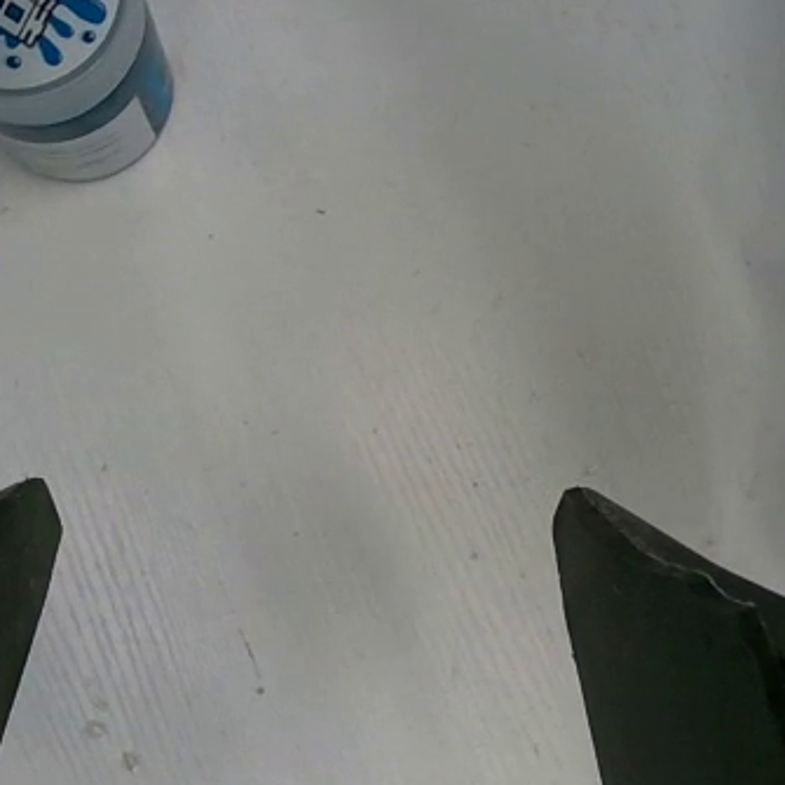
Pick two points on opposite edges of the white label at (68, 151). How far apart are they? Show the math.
Physical size ≈ 4.4 cm
Endpoints: (23, 165), (152, 128)
Size in pixels = √((152 - 23)² + (165 - 128)²) = 134 px
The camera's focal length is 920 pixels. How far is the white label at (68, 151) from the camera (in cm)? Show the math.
Depth = focal length · physical size / size in pixels = 920 · 4.4 / 134 = 30.2 cm
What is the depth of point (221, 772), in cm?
29.8
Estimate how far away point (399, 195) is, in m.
0.317
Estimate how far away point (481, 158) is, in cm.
31.9
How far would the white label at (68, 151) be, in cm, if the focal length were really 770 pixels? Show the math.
Depth = focal length · physical size / size in pixels = 770 · 4.4 / 134 = 25.3 cm
